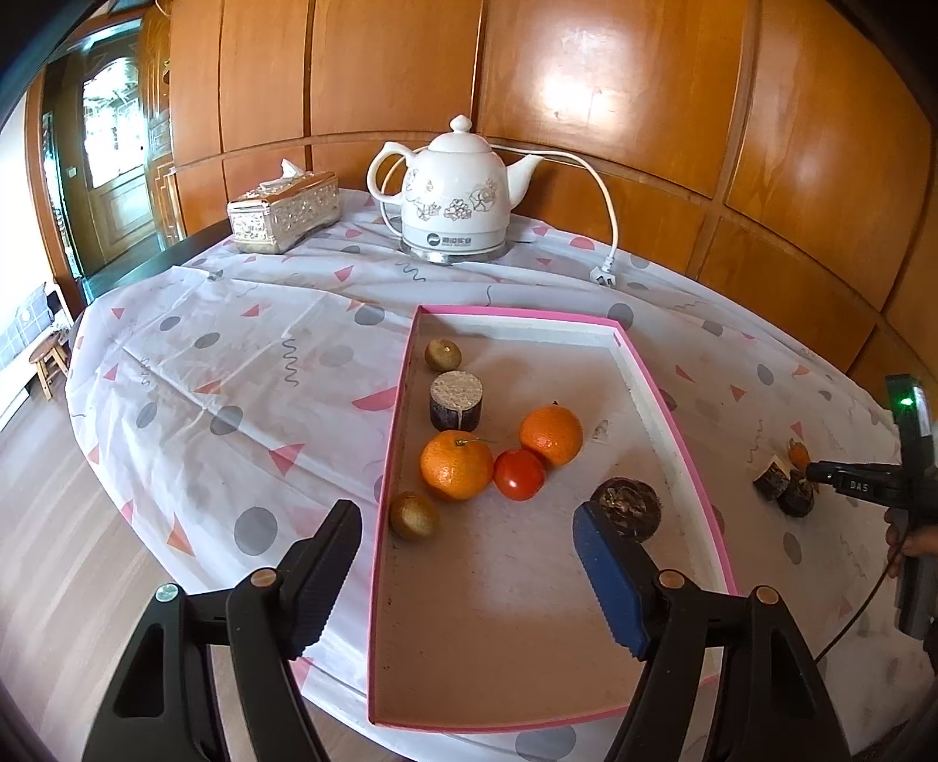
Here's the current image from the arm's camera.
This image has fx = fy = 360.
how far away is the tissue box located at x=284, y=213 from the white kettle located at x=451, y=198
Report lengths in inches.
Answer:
~10.5 in
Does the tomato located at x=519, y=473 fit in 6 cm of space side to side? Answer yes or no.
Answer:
yes
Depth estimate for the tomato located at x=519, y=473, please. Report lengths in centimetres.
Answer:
~19.6 cm
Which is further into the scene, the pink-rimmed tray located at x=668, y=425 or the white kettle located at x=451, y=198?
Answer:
the white kettle
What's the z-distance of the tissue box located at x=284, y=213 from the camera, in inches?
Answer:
~17.2 in
